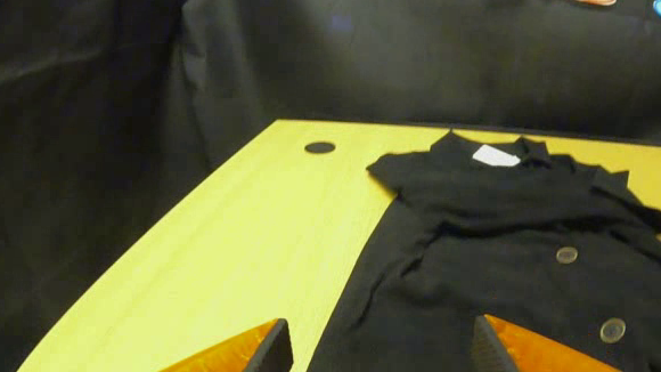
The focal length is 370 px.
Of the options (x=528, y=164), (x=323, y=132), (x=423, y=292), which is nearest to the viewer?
(x=423, y=292)

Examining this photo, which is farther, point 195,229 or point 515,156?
point 515,156

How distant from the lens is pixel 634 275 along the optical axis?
0.751 ft

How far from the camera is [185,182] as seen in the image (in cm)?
85.5

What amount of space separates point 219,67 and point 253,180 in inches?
20.27

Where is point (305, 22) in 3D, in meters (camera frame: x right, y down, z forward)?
(-0.066, -0.408, 0.727)

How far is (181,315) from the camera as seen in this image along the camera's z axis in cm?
26.2

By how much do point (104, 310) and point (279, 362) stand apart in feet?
0.78

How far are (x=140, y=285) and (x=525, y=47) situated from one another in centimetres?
79.9

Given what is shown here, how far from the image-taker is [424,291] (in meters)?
0.26

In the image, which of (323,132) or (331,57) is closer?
(323,132)

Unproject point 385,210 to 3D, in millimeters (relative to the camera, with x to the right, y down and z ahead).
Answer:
(57, 29, 369)

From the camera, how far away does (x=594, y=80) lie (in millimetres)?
604

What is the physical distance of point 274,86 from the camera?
82.5 centimetres

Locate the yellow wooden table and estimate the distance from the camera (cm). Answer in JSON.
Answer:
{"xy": [228, 242], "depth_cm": 34.9}

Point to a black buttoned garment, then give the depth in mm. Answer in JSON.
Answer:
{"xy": [524, 288], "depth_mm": 248}

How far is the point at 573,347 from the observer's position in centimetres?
18.9

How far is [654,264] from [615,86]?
0.59 meters

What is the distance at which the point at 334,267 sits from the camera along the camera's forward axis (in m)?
0.31
